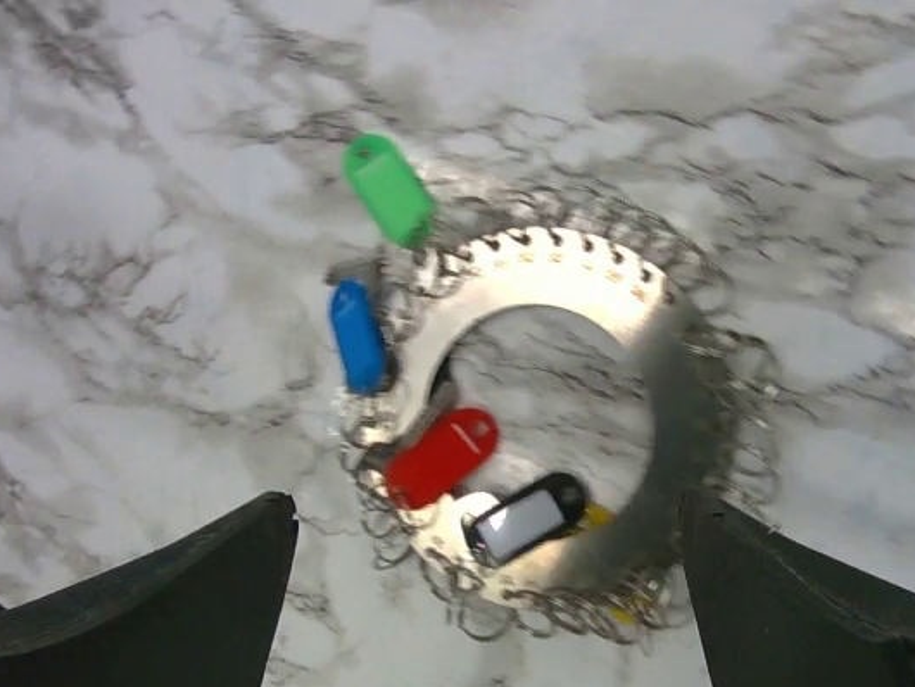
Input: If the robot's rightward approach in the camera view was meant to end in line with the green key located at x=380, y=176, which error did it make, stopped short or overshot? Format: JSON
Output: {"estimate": "overshot"}
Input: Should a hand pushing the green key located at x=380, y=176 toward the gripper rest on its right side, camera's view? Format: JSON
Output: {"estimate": "no"}
